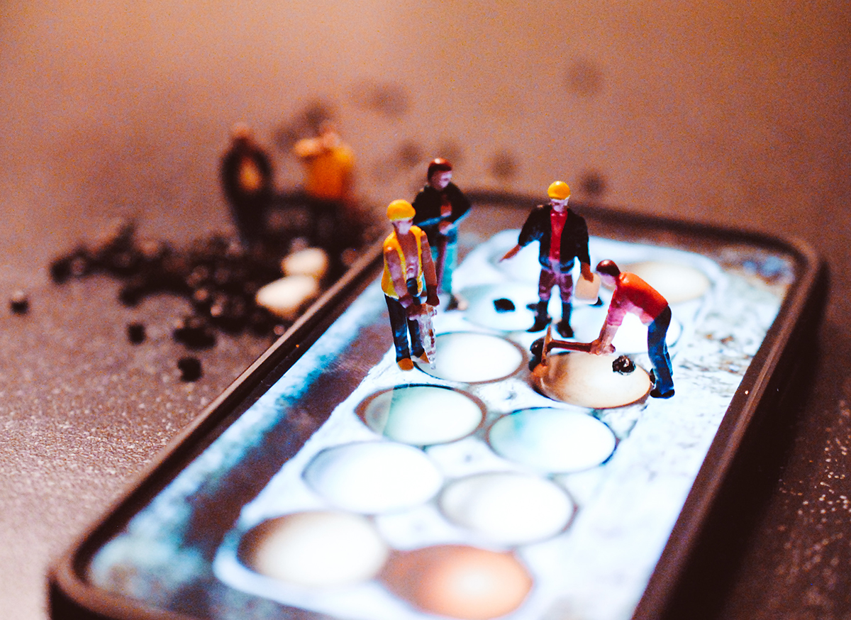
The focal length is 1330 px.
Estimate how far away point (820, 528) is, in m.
0.15
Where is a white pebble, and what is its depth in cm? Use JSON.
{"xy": [288, 296], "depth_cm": 19.0}
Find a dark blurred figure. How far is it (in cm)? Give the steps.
Pixel: (247, 184)
Edge pixels: (242, 123), (252, 245)
Span in the image = sqrt((252 - 242)**2 + (245 - 123)**2) = 122 px
Real span ~ 1.9 cm
Depth = focal length * real span / span in the image = 1330 * 1.9 / 122 = 20.7 cm
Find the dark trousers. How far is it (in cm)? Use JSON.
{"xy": [660, 351], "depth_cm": 15.6}
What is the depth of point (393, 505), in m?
0.15
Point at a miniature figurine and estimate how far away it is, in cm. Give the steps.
Pixel: (407, 281)
Edge pixels: (403, 200), (410, 369)
Span in the image = sqrt((410 - 403)**2 + (369 - 200)**2) = 169 px
Real span ~ 2.0 cm
Depth = focal length * real span / span in the image = 1330 * 2.0 / 169 = 15.7 cm
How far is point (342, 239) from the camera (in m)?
0.20
